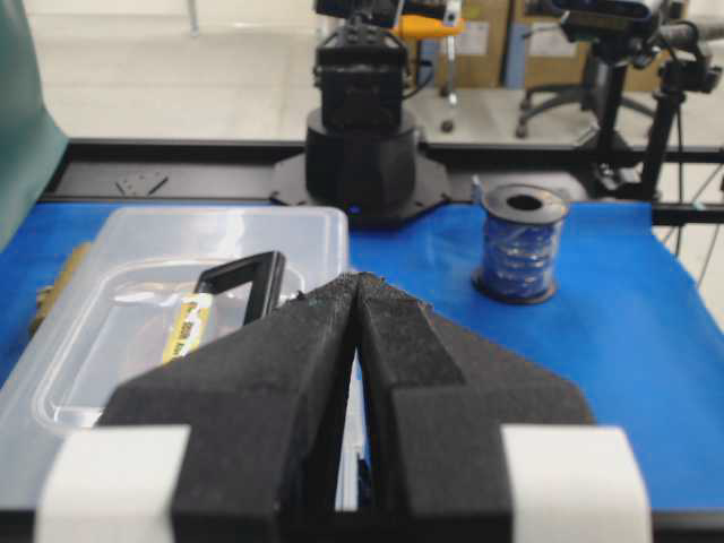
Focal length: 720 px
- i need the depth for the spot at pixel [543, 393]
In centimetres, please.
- about 6.5 cm
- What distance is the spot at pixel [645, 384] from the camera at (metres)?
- about 0.095 m
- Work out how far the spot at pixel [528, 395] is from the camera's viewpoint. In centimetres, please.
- about 6.4 cm
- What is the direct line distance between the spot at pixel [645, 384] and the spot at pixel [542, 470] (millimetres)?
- about 46 mm
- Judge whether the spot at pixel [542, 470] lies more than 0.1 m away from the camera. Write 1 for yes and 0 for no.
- 0
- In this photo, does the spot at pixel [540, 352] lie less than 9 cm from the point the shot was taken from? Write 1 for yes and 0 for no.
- 0
